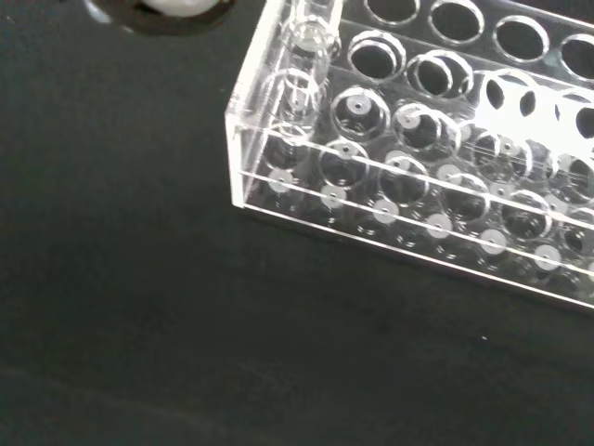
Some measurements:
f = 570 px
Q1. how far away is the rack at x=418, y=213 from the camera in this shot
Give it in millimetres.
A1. 241 mm

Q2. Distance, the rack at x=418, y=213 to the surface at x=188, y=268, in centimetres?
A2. 9.9 cm

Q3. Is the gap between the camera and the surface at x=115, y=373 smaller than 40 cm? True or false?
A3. true

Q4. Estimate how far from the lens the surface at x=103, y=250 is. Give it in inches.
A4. 9.3 in

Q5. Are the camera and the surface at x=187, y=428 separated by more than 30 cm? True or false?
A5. false

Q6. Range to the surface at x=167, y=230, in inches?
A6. 9.5 in

